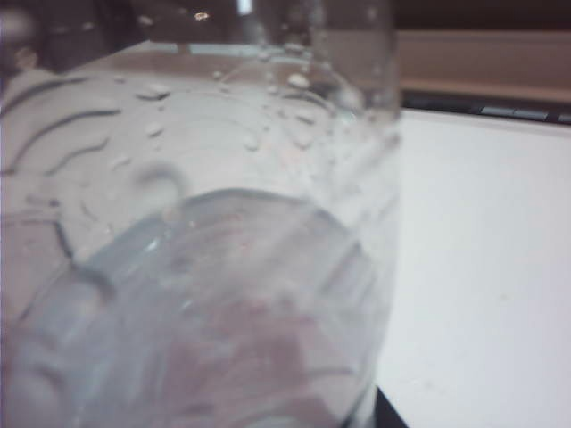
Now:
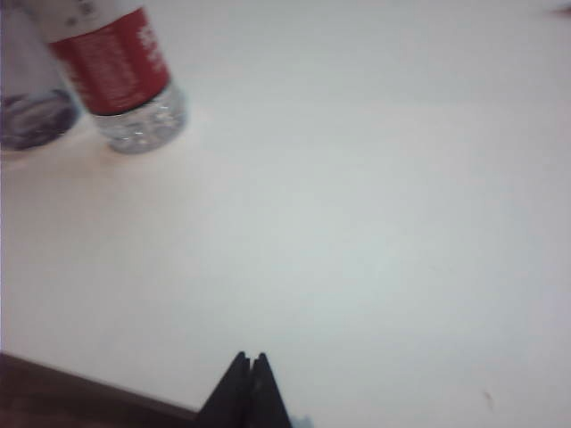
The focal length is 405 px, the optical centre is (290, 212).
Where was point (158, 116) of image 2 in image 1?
out of view
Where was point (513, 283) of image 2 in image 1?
out of view
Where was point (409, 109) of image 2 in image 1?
out of view
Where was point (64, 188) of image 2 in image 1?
out of view
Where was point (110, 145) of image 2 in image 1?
out of view
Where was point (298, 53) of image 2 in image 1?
out of view
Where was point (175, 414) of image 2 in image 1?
out of view
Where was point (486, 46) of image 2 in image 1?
out of view
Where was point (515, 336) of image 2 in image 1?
out of view
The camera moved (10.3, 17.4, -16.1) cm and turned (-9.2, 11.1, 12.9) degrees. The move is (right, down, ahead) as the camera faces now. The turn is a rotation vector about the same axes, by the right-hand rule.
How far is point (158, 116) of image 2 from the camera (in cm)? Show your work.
Match in image 1: out of view, so can't triangulate
Depth ≈ 28.6 cm
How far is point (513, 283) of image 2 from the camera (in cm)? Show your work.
Match in image 1: out of view, so can't triangulate
Depth ≈ 18.0 cm
